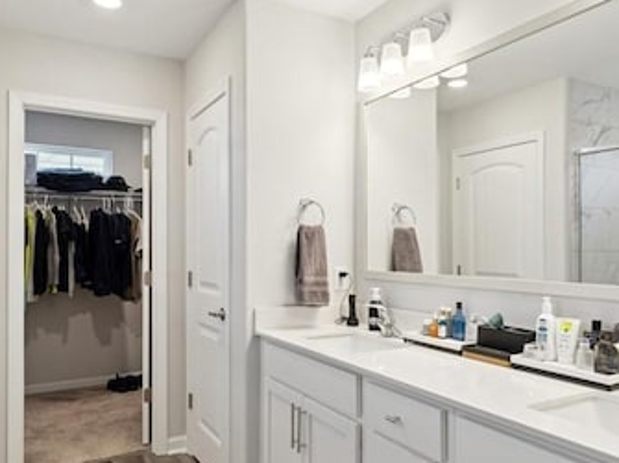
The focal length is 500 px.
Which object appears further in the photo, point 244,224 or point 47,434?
point 47,434

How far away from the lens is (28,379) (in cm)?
426

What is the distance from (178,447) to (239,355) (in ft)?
3.75

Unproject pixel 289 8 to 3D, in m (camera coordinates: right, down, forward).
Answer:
(-0.10, -1.09, 2.48)

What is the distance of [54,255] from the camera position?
4.08 metres

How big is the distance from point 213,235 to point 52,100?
1.20 metres

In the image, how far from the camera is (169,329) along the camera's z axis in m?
3.10

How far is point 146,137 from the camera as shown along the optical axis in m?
3.20

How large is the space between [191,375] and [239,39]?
6.32 feet

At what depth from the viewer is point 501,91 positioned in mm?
1907

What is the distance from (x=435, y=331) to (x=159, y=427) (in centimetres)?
192

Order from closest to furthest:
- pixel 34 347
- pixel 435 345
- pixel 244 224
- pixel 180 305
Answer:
pixel 435 345, pixel 244 224, pixel 180 305, pixel 34 347

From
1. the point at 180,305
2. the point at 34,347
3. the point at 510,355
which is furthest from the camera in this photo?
the point at 34,347

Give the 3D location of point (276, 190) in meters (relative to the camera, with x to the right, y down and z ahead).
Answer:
(-0.16, -0.19, 2.41)

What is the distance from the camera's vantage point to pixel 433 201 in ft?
7.24

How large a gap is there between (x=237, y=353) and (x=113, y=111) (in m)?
1.65

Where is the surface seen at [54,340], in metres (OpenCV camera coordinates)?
(-2.26, 0.97, 4.38)

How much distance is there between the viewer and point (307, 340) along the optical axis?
7.05 feet

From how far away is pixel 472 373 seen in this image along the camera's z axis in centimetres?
163

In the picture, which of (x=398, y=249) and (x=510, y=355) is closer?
(x=510, y=355)

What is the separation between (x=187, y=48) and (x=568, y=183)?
231 centimetres

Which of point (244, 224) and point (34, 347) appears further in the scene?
point (34, 347)

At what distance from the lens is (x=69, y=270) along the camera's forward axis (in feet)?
13.6
